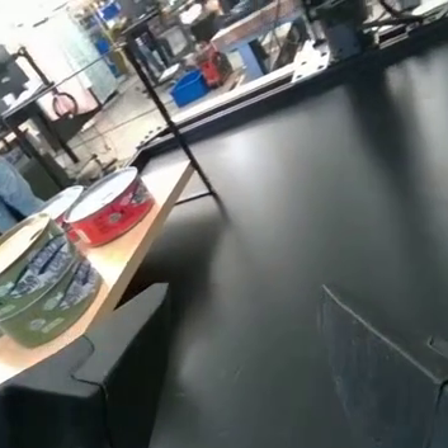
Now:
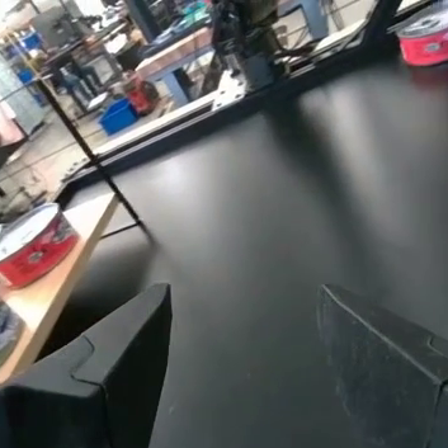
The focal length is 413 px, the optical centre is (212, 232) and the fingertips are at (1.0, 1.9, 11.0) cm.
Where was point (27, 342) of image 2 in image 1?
[105, 295]
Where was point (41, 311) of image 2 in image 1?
[118, 268]
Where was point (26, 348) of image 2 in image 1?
[104, 301]
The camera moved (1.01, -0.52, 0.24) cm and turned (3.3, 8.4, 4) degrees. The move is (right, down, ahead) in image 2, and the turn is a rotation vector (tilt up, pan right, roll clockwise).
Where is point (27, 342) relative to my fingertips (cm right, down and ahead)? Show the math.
Match in image 1: (105, 295)
Lens distortion: small, but the parallax is too slight for a reliable depth
Depth ≈ 29.3 cm
Right of the camera = (x - centre x) · depth / focal length = (27 - 212) · 29.3 / 413 = -13.1 cm
Down from the camera = (y - centre y) · depth / focal length = (342 - 232) · 29.3 / 413 = 7.8 cm
Offset = (right, down, depth) - fingertips = (-13.1, 7.8, 29.3) - (1.0, 1.9, 11.0) = (-14.1, 5.9, 18.3) cm
Would the fingertips close on that exact spot? no
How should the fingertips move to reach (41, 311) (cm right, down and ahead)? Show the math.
Match in image 1: (118, 268)
Lens distortion: small, but the parallax is too slight for a reliable depth
Depth ≈ 31.8 cm
Right of the camera = (x - centre x) · depth / focal length = (41 - 212) · 31.8 / 413 = -13.2 cm
Down from the camera = (y - centre y) · depth / focal length = (311 - 232) · 31.8 / 413 = 6.1 cm
Offset = (right, down, depth) - fingertips = (-13.2, 6.1, 31.8) - (1.0, 1.9, 11.0) = (-14.2, 4.2, 20.8) cm
Would the fingertips close on that exact spot? no
